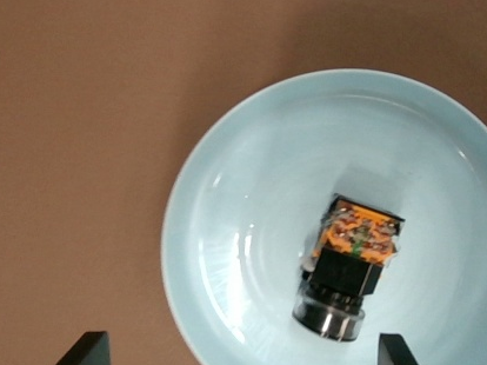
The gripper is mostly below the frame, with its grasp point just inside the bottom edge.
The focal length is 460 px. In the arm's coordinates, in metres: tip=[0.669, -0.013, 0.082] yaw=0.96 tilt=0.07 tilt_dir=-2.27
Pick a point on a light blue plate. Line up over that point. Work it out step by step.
Light blue plate: pixel (378, 139)
Spot straight below the gripper: (264, 289)
Error right in the picture ≈ 0.060 m
Error up in the picture ≈ 0.080 m
Picture right, in the arm's axes = (cos(yaw), sin(yaw)) = (cos(0.96), sin(0.96)) = (0.574, 0.819)
Picture up, in the arm's axes = (-sin(yaw), cos(yaw)) = (-0.819, 0.574)
Move = error right × picture right + error up × picture up = 0.060 × (0.574, 0.819) + 0.080 × (-0.819, 0.574) = (-0.031, 0.095) m
New position = tip + move = (0.669, -0.013) + (-0.031, 0.095) = (0.638, 0.082) m
Distance to move = √((-0.031)² + 0.095²) = 0.100 m
Lined up to begin with (within 0.02 m)? 0.100 ≥ 0.02, so no
